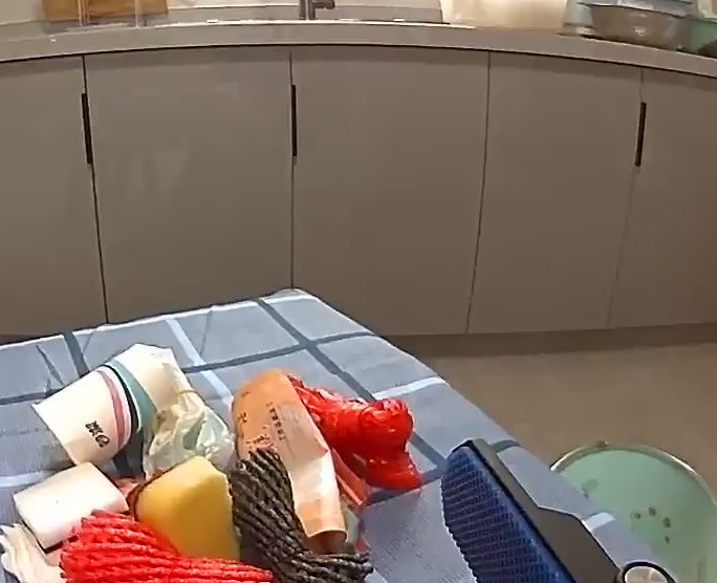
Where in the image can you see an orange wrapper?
[287, 441]

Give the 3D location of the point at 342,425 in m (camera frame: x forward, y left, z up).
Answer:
(0.453, 0.009, -0.093)

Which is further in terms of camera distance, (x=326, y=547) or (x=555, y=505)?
(x=555, y=505)

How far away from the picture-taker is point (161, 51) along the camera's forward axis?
1208mm

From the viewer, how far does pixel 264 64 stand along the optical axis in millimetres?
1254

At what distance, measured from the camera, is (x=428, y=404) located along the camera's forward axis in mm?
547

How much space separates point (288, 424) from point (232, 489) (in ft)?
0.265

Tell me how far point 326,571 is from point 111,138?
1.168 m

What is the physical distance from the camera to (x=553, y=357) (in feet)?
5.385

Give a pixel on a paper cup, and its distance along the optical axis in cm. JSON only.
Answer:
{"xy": [99, 410], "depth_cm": 39.3}

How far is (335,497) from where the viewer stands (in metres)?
0.385

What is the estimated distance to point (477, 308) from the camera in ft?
5.112

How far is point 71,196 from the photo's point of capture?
51.10 inches

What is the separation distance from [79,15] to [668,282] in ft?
5.702

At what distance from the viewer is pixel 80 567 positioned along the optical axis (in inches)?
11.31

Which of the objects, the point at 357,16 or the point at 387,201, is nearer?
the point at 387,201

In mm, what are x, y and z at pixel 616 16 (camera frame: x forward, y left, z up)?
(1407, -675, 642)

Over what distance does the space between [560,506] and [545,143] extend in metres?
1.130

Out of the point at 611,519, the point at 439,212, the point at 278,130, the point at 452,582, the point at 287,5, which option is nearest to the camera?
the point at 452,582
